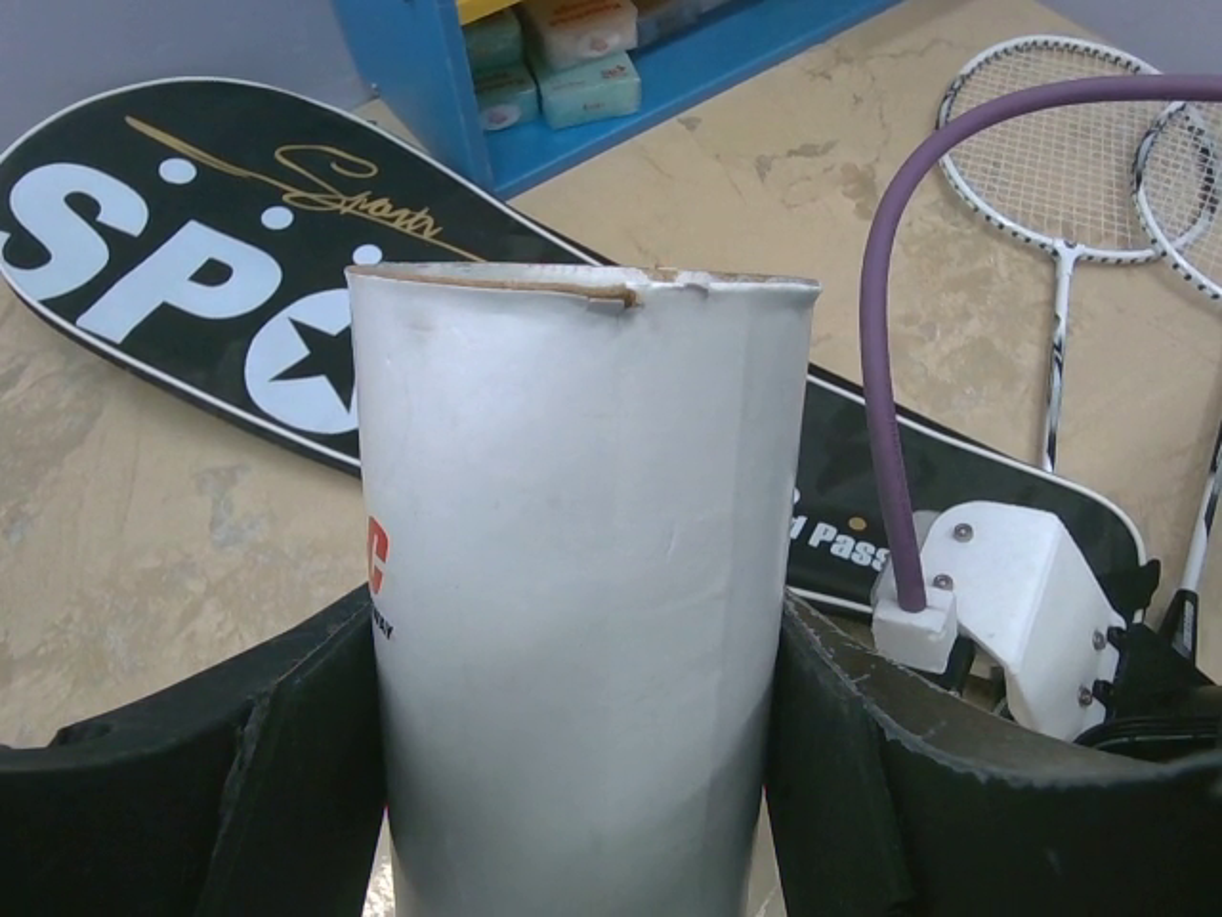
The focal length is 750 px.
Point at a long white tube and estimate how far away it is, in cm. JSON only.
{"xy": [573, 574], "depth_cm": 8.3}
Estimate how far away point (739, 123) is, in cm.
56.7
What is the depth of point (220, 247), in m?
0.457
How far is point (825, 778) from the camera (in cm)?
9.0
